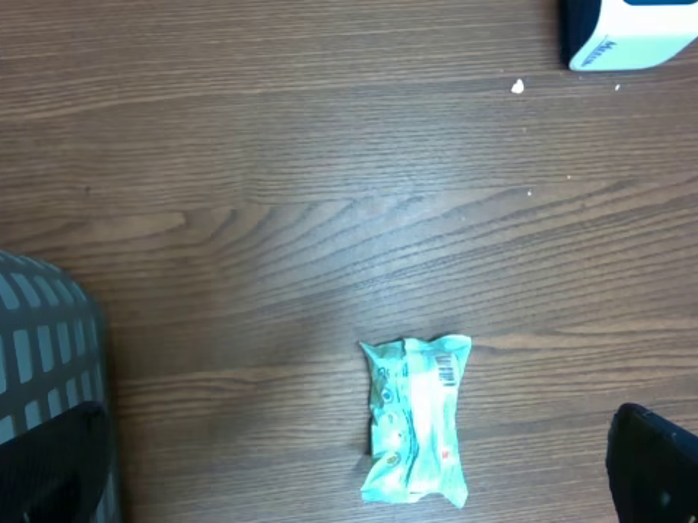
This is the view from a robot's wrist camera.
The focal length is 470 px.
**does the spot at (631, 496) exceed 4 centimeters in distance from the camera
True or false?**
true

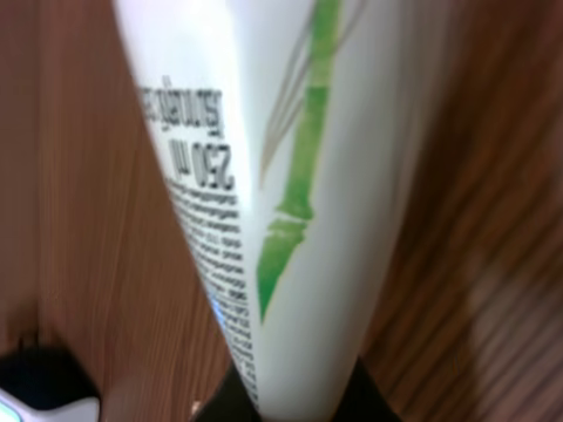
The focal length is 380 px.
**does the spot at (68, 365) exceed 20 centimeters in distance from the camera
True or false?**
true

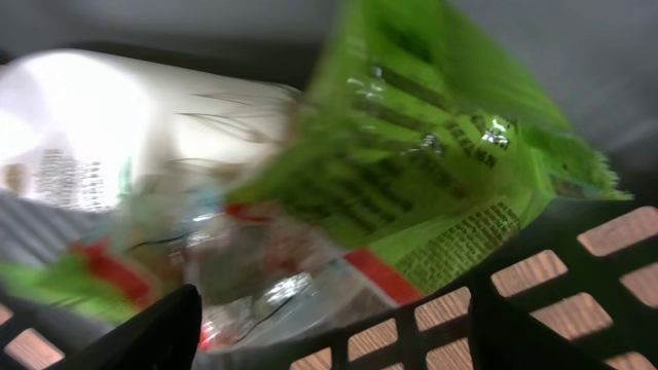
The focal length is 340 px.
**does the spot at (253, 123) exceed 17 centimeters in distance from the camera
True or false?**
false

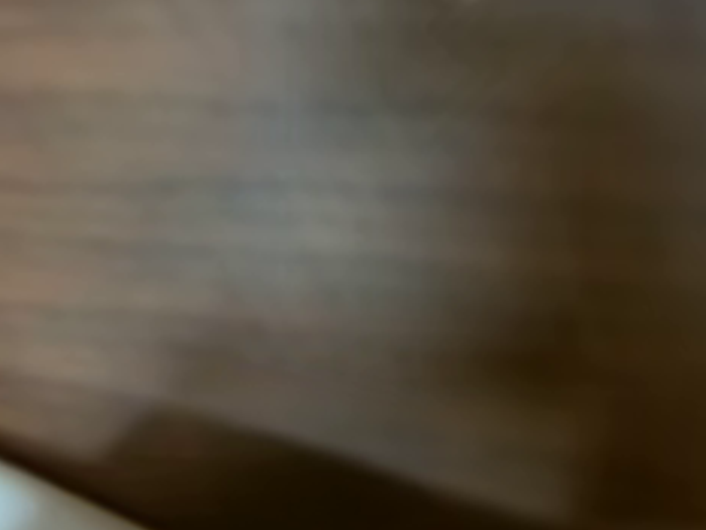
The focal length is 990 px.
**does the spot at (398, 401) exceed 7 centimeters in distance from the camera
True or false?**
true

